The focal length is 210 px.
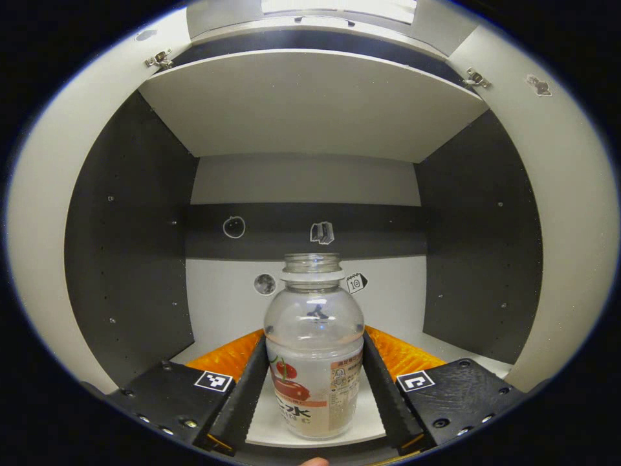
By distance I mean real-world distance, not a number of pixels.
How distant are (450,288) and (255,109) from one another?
44.2 centimetres

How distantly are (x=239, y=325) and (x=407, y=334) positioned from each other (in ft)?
1.105

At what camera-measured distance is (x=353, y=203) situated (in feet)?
1.213

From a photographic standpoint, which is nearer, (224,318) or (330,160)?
(224,318)

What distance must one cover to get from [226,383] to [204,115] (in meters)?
0.332

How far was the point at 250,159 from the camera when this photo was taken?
1.172 ft

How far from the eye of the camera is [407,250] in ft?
1.221

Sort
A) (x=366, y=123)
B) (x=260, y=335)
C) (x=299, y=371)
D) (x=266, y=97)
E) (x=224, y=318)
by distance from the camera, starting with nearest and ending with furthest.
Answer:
(x=299, y=371)
(x=260, y=335)
(x=266, y=97)
(x=366, y=123)
(x=224, y=318)

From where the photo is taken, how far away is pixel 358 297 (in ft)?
1.159

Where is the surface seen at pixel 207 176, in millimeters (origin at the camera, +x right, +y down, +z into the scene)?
(-194, -120, 347)

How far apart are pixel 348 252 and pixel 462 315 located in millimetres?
239

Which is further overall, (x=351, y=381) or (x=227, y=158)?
(x=227, y=158)

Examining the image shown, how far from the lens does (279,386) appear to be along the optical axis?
0.311ft

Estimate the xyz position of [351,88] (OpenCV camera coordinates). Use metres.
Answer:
(0.047, -0.201, 0.193)

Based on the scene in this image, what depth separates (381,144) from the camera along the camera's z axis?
1.068 ft

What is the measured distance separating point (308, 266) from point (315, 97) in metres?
0.242

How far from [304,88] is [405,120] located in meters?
0.160

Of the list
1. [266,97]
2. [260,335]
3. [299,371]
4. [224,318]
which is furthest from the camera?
[224,318]

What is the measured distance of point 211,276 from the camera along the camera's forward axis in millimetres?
329

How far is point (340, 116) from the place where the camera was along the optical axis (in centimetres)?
25.6

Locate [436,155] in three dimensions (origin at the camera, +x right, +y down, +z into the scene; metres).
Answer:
(0.236, -0.170, 0.317)

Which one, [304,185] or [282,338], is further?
[304,185]

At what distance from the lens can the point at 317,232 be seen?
356 mm
